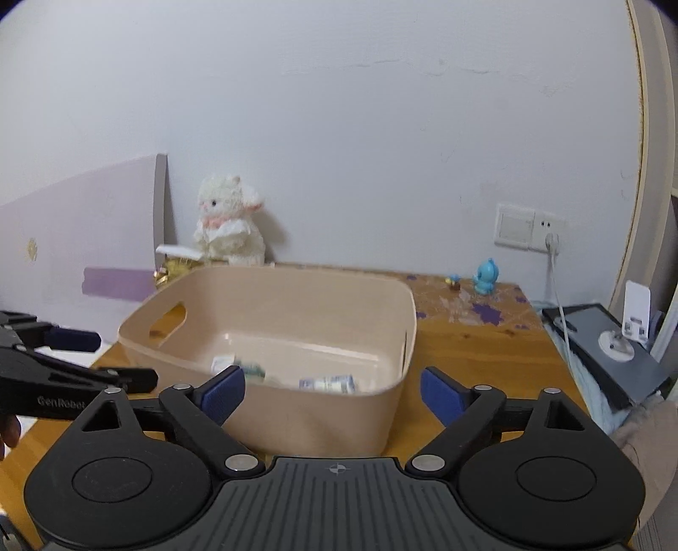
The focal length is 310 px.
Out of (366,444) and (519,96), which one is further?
(519,96)

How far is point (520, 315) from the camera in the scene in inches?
20.83

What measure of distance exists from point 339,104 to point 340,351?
0.477 metres

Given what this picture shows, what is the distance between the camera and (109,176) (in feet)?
2.155

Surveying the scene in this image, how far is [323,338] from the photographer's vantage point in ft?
1.417

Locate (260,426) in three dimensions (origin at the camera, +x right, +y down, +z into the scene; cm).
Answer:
(-6.6, 11.1, 25.2)

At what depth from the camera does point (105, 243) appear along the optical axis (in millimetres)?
709

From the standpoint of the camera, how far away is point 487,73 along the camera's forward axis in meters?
0.461

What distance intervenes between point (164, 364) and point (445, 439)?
24.5 cm

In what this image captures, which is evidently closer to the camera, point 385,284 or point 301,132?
point 385,284

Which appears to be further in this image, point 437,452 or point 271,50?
point 271,50

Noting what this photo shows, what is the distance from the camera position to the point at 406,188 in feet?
2.010

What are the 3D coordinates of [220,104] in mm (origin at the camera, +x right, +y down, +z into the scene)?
(-262, -434, 584)

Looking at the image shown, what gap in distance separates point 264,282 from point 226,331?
0.108 meters

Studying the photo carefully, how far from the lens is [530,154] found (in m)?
0.520

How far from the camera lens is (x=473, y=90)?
19.13 inches

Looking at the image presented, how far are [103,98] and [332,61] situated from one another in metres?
0.688
